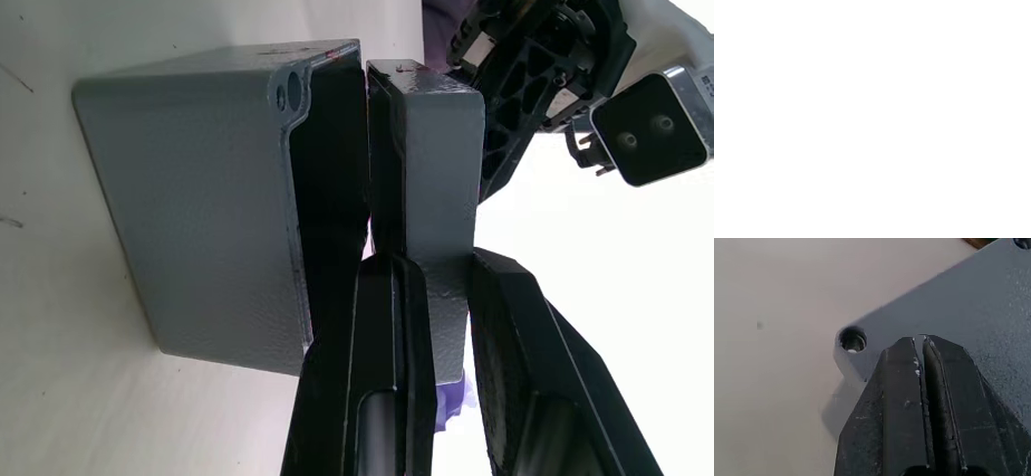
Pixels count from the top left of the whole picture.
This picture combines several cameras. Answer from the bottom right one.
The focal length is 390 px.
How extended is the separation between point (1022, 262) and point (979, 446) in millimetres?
86

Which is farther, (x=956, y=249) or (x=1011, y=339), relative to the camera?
(x=956, y=249)

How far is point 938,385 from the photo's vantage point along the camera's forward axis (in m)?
0.07

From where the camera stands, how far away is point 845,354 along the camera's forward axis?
10.8cm

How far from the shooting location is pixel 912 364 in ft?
0.26

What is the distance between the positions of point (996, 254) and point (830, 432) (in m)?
0.09

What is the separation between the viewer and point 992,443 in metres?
0.06

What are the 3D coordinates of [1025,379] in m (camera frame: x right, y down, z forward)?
(0.045, 0.007, 0.113)

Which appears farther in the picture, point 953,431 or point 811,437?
point 811,437

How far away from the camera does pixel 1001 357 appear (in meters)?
0.11

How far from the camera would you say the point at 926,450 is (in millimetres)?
62

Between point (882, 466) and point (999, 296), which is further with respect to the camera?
point (999, 296)

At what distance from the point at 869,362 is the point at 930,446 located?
0.05 m

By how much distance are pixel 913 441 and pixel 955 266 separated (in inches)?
2.99

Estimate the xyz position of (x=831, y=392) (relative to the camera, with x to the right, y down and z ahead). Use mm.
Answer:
(-16, 14, 158)

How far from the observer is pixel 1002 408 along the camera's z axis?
71 millimetres

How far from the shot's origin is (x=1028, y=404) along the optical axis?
11.1 cm
